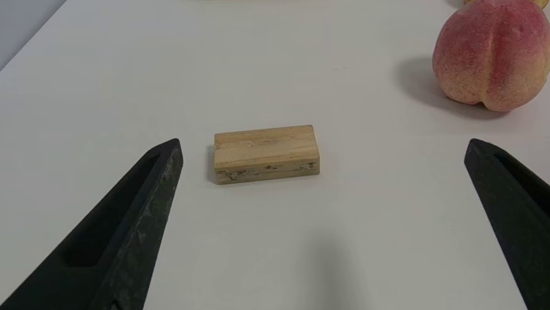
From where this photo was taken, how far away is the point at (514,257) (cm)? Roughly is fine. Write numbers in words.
nine centimetres
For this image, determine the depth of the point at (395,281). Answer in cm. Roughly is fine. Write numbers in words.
nineteen centimetres
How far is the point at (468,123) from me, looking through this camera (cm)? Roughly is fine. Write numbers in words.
twenty-six centimetres
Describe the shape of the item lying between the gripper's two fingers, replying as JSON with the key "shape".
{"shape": "rectangular block"}
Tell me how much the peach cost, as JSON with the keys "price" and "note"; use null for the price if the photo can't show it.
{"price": null, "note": "The photo doesn't show what the peach cost."}
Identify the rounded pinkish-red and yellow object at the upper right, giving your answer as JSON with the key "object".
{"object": "peach"}
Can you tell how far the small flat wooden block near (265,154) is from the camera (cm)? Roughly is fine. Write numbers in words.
twenty-three centimetres
